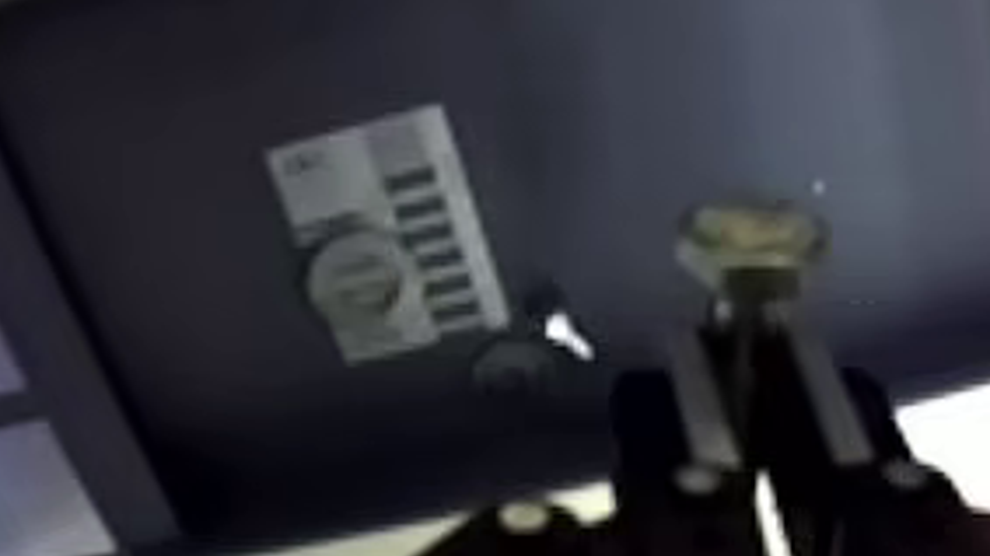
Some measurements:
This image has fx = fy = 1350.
<question>Measure the width of the white label from the image. In centimeters, please. Just the number.</question>
<answer>3.6</answer>
<question>I'd like the distance from the camera to the white label. In centimeters, please. Just the number.</question>
<answer>26.1</answer>
<question>Give the depth of the black tray relative to the camera. In centimeters, please. Just the number.</question>
<answer>24.5</answer>
<question>If I drew a straight line from the white label at x=393, y=208 to the washer at x=358, y=291, how long would it be? In centimeters, please. Just the number.</question>
<answer>2.0</answer>
